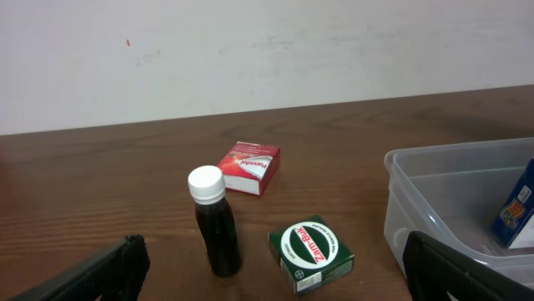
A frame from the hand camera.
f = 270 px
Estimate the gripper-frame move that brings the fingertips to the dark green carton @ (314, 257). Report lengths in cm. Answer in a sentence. The TCP reaches the dark green carton @ (314, 257) after a tool-frame translation of 4 centimeters to the right, 13 centimeters down and 11 centimeters forward.
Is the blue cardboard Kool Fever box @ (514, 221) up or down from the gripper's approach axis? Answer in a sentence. In gripper coordinates, the vertical direction toward the blue cardboard Kool Fever box @ (514, 221) is down.
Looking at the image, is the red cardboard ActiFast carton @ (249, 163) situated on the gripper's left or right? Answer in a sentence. With respect to the fingers, the red cardboard ActiFast carton @ (249, 163) is located on the left.
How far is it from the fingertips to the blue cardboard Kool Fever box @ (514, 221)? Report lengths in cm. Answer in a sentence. The gap between the jaw tips and the blue cardboard Kool Fever box @ (514, 221) is about 29 centimeters.
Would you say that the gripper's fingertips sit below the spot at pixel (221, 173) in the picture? Yes.
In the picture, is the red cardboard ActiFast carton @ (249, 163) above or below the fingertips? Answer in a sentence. The red cardboard ActiFast carton @ (249, 163) appears above the fingertips in the picture.
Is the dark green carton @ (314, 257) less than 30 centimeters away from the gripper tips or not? yes
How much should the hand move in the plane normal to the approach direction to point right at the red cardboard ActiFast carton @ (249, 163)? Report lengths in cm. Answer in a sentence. The alignment correction needed for the red cardboard ActiFast carton @ (249, 163) in the tool frame is 3 centimeters to the left and 11 centimeters down.
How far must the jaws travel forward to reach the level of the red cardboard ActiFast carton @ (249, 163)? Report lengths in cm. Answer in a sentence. The axial distance from the jaws to the red cardboard ActiFast carton @ (249, 163) is 26 centimeters.
